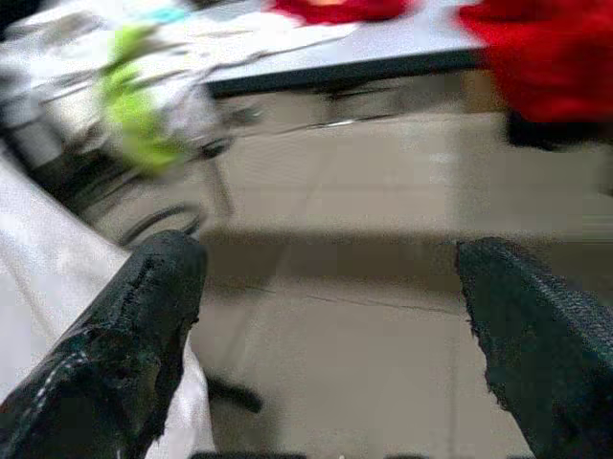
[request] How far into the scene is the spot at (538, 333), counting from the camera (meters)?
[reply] 0.069 meters
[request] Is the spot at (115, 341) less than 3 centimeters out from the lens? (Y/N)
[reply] N
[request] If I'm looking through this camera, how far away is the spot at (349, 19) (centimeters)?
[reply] 52.5 centimeters
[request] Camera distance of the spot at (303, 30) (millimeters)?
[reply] 520 millimeters
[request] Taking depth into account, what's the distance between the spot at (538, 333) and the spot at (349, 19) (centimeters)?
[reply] 54.5 centimeters
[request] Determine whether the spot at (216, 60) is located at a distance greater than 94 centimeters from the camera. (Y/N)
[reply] N
